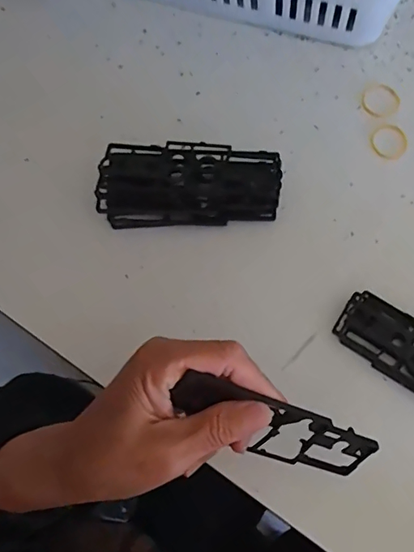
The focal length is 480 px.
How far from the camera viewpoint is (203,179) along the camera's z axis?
34.4 centimetres

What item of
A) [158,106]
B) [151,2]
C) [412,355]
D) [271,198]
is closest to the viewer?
[412,355]

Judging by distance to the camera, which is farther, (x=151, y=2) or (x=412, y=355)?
(x=151, y=2)

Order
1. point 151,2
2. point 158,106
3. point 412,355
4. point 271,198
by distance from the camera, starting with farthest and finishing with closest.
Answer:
point 151,2, point 158,106, point 271,198, point 412,355

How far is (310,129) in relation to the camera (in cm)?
37.5

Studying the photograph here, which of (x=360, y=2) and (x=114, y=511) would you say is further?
(x=360, y=2)

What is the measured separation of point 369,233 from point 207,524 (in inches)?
12.34

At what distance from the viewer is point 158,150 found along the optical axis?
1.152ft

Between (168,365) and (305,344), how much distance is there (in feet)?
0.398

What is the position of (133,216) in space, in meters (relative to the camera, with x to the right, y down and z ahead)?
(-0.051, -0.043, 0.347)

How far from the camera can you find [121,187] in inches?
13.40

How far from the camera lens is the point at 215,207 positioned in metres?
0.341

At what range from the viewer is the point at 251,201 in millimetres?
334

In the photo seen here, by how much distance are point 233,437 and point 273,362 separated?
89 mm

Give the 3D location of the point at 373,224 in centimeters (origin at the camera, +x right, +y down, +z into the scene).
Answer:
(12.5, -3.8, 34.4)

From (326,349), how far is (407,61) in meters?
0.259

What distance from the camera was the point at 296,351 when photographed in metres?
0.321

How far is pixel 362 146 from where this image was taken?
0.363 metres

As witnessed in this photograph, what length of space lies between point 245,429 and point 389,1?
32.4 centimetres

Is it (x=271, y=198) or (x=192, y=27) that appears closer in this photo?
(x=271, y=198)

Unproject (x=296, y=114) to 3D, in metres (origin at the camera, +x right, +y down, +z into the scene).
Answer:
(0.073, -0.131, 0.381)

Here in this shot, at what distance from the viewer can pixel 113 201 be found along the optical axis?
0.345 meters

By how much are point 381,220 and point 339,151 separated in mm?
65
